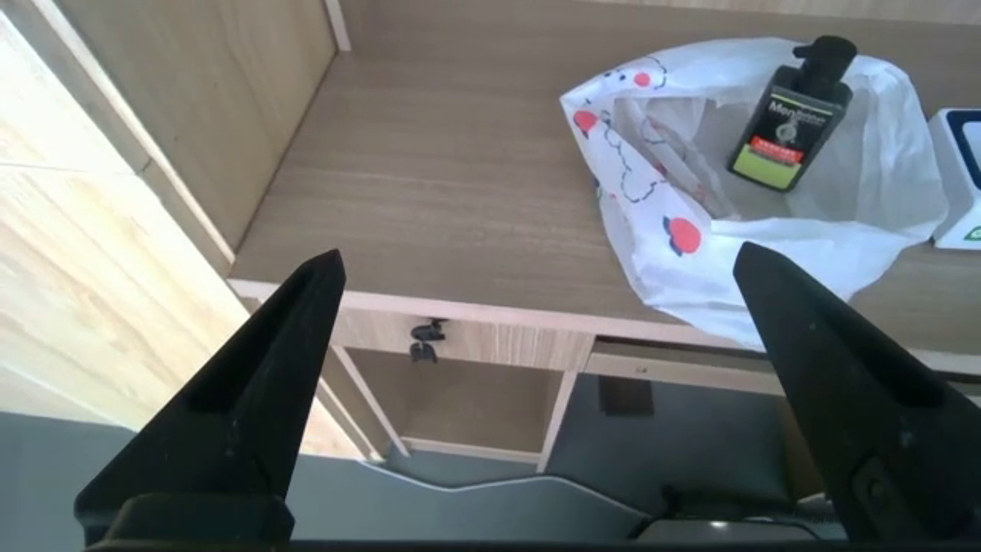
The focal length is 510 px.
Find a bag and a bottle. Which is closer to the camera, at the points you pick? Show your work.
Bag: pixel (659, 114), depth: about 52.8 cm
Bottle: pixel (802, 106), depth: about 41.3 cm
Comparison: 41.3 < 52.8
Closer to the camera: bottle
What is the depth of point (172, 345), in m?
0.58
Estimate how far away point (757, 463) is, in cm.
104.3
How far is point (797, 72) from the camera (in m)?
0.41
